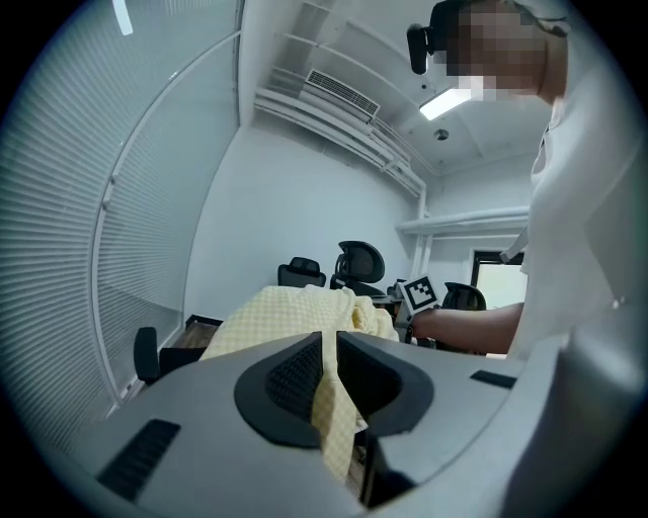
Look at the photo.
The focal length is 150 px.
- Which of the point at (282, 155) and the point at (215, 272) is at the greater distance from the camera?
[a] the point at (282, 155)
[b] the point at (215, 272)
- [a] the point at (282, 155)
- Can you tell how far the point at (293, 237) is from the camera?
[a] 38 cm
[b] 18 cm
[c] 84 cm
[d] 183 cm
- [d] 183 cm
- The point at (237, 151) is how far from the camera?
[a] 84 cm
[b] 48 cm
[c] 149 cm
[d] 27 cm
- [c] 149 cm
- Looking at this photo, what's the depth of the point at (279, 253)?
[a] 85 cm
[b] 176 cm
- [b] 176 cm
